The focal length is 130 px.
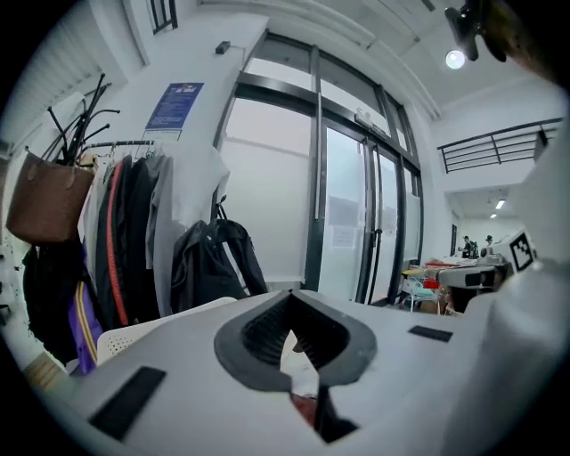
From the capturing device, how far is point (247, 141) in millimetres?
1076

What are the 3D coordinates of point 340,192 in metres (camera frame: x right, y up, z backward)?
(0.570, 0.356, -1.368)

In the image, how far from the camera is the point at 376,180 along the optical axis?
1.533 meters

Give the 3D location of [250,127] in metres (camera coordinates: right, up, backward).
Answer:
(-0.349, 0.931, -1.085)

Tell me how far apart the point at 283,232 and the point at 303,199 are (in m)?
0.357

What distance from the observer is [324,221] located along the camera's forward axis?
1303 mm

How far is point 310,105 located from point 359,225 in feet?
4.938

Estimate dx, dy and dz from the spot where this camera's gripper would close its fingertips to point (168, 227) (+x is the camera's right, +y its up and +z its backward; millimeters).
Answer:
(-440, 47, -286)

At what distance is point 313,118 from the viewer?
1.266 meters

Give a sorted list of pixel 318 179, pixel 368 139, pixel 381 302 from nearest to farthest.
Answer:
pixel 318 179, pixel 368 139, pixel 381 302

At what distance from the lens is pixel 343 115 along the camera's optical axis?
1304mm

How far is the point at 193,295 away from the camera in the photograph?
431 millimetres

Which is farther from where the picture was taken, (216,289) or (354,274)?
(354,274)

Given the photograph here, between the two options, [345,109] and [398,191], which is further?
[398,191]

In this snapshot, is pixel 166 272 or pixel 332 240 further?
pixel 332 240

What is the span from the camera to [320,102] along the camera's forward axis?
117.3 cm

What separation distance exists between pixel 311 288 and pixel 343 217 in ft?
2.635

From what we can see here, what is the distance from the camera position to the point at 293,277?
4.047ft

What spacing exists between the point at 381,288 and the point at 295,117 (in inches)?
99.51

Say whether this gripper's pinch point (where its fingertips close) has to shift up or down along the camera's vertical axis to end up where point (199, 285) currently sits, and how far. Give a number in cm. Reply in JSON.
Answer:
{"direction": "down", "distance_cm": 15.9}

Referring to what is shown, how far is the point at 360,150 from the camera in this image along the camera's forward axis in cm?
149.1

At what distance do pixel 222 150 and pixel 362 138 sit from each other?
1.702m

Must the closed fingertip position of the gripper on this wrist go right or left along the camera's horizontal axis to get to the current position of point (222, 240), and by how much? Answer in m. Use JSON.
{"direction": "left", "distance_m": 0.300}

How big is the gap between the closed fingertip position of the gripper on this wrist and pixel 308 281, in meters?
1.229

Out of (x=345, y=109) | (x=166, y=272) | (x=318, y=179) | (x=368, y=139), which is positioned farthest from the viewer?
(x=368, y=139)

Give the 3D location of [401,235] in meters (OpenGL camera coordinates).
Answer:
(1.780, -0.153, -1.738)

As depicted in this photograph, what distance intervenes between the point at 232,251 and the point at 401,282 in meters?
2.583
